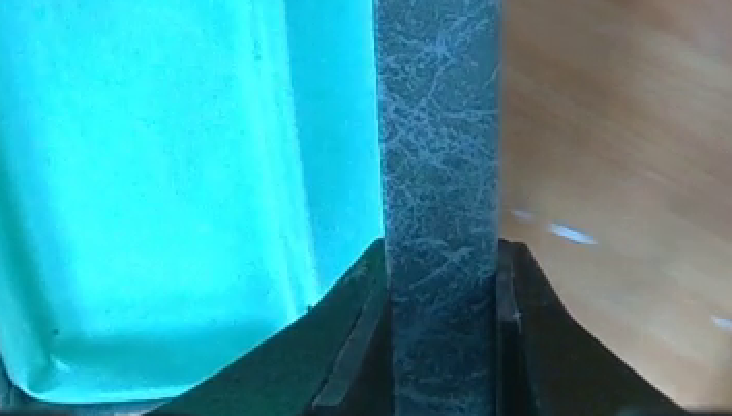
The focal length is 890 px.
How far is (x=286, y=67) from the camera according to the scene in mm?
177

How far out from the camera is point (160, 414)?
81 millimetres

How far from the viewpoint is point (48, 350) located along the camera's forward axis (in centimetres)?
20.2

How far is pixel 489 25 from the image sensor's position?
0.108 metres

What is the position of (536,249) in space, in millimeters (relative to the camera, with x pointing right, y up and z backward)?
(37, -9, -191)

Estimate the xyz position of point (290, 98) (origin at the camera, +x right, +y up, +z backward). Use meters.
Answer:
(-0.014, 0.022, -0.180)

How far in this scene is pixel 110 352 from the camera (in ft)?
0.667

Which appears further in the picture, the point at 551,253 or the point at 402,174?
the point at 551,253

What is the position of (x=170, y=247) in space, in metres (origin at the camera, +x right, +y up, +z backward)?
(-0.040, -0.008, -0.195)

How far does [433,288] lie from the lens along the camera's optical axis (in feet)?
0.395

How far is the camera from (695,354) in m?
0.189

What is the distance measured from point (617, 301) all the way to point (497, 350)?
8.6 centimetres

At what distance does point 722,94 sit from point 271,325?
10.9 cm

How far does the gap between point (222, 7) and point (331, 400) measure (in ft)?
0.357

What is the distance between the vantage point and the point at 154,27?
0.174 meters

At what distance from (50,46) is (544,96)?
0.314 feet

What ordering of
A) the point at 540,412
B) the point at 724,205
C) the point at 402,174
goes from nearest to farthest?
1. the point at 540,412
2. the point at 402,174
3. the point at 724,205

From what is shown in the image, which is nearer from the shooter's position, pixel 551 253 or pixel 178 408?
pixel 178 408

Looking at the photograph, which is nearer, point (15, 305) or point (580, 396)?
point (580, 396)

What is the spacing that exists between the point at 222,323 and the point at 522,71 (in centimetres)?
8.6

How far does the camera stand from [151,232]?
19.3cm

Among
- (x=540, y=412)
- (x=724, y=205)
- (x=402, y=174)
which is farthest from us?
(x=724, y=205)

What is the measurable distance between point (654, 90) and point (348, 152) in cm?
6.3
